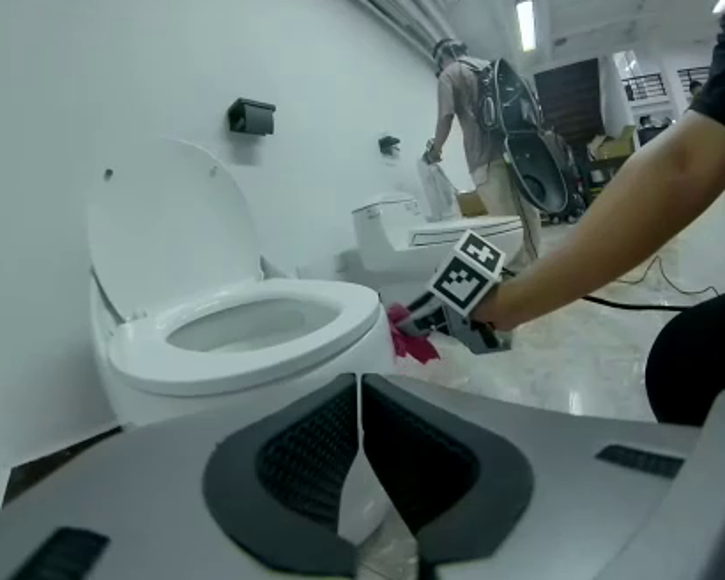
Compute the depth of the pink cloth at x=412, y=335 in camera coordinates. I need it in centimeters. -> Its depth is about 42.1 cm.
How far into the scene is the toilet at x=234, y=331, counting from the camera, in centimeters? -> The camera is 49.9 cm from the toilet at x=234, y=331.
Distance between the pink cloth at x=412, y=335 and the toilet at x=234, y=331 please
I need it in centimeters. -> Best guess: 33.7 cm.
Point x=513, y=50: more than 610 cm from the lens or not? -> no
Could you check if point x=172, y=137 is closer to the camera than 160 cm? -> yes
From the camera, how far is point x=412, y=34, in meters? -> Depth: 2.134 m.
